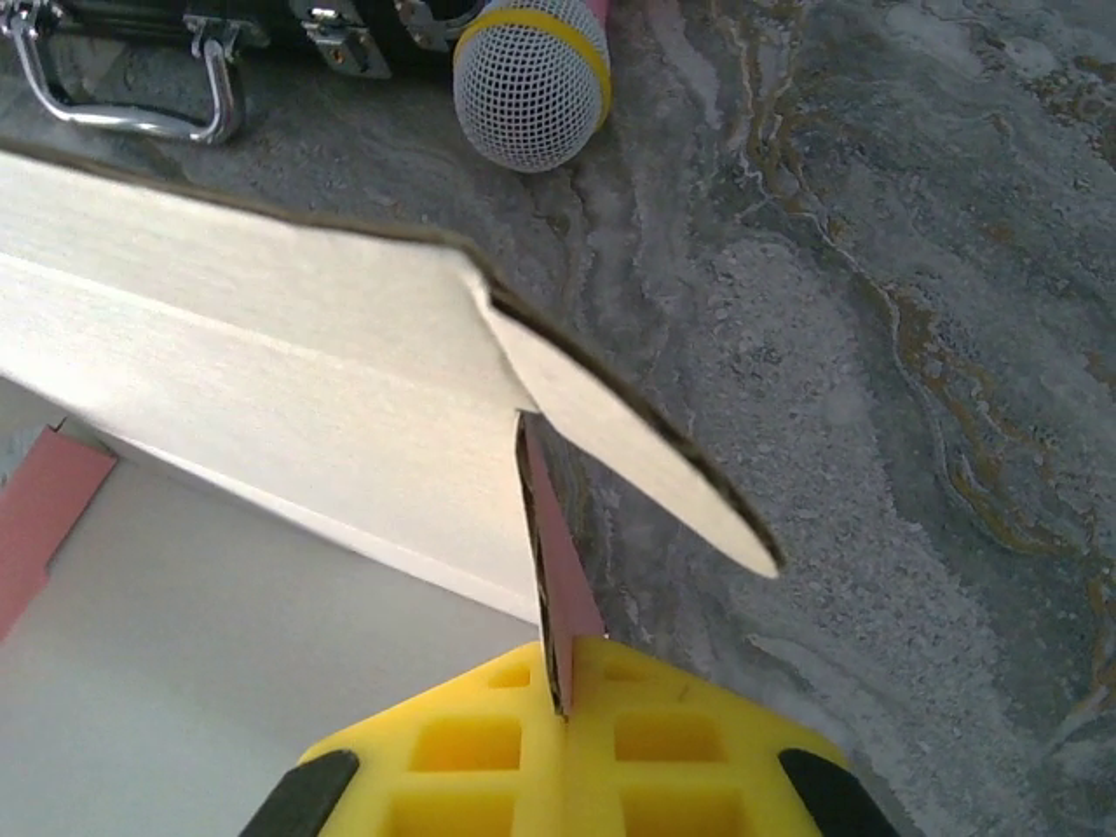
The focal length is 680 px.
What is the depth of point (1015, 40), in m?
0.226
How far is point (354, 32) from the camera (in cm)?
23.2
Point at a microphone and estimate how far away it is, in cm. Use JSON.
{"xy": [532, 70], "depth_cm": 20.2}
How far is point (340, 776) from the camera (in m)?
0.061
